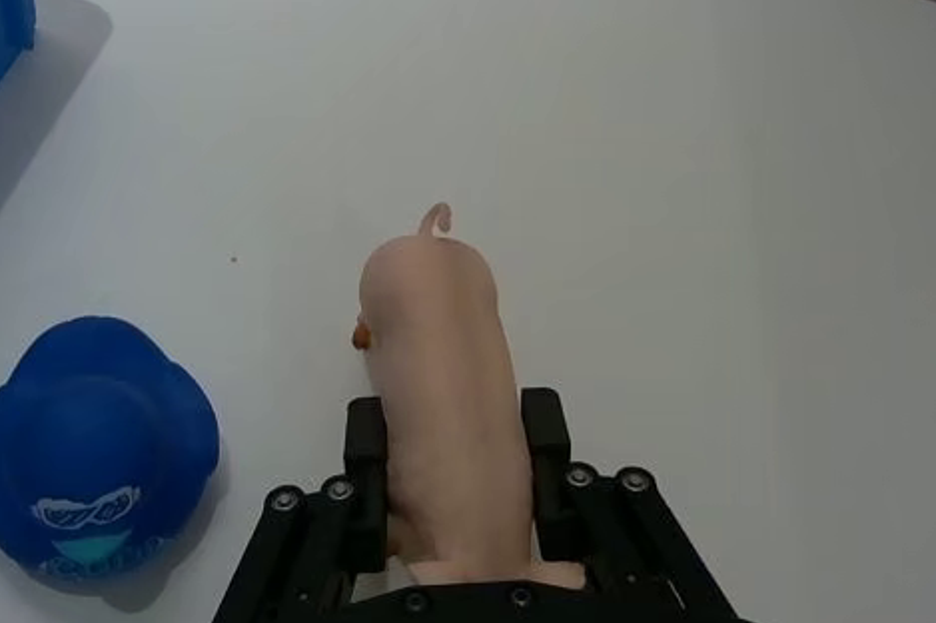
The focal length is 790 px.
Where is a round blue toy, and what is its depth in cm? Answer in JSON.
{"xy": [90, 454], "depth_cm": 13.2}
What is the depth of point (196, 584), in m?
0.161
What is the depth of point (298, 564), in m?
0.130
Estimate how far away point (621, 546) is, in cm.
13.3
